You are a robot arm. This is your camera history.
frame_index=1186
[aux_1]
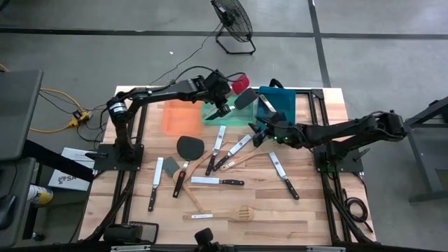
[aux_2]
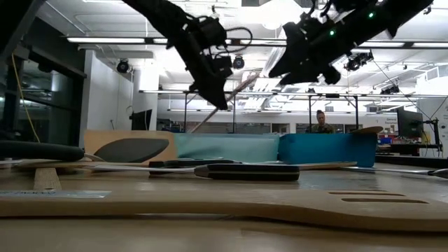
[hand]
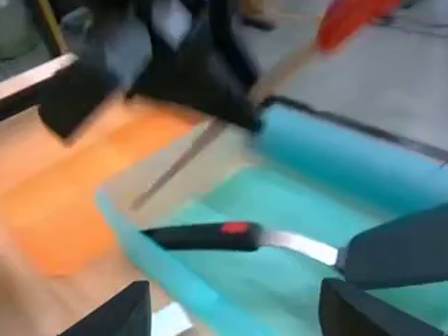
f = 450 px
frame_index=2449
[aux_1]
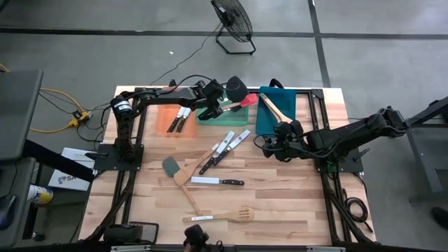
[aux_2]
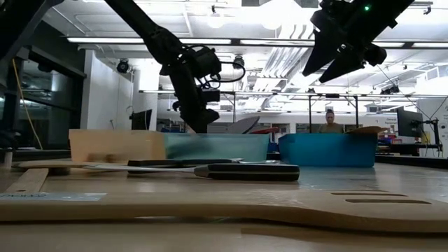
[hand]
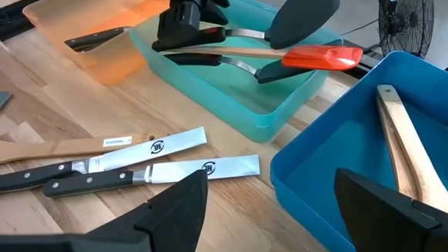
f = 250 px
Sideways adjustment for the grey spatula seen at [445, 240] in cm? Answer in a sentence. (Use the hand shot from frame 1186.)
I need to move sideways to line up with the grey spatula seen at [445, 240], and the move is 13.5 cm right.
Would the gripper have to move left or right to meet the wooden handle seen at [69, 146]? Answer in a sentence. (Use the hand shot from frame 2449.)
To line up with the wooden handle seen at [69, 146], the gripper must shift left.
